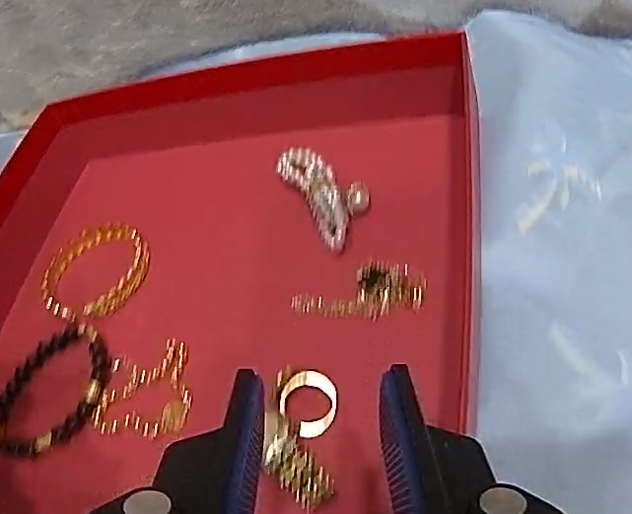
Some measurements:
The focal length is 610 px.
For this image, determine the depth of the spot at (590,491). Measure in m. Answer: It's 0.173 m away.
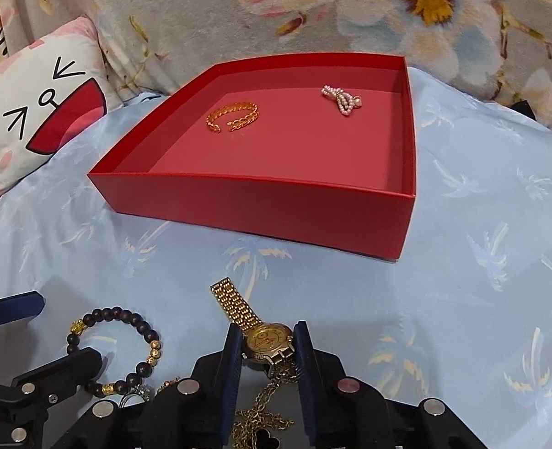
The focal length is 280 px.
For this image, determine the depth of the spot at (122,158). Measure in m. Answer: It's 0.232 m away.
